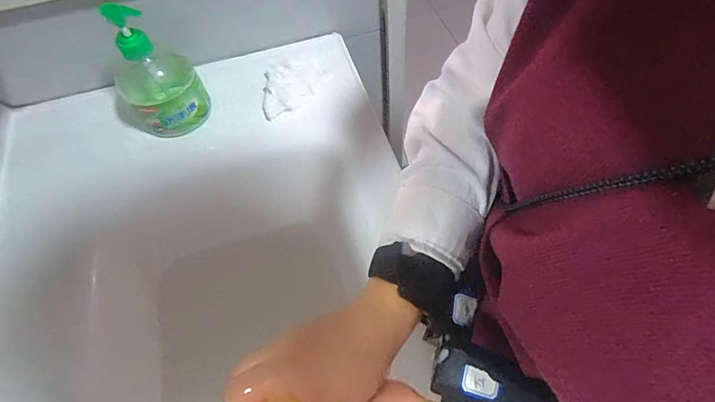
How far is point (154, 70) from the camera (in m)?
0.438
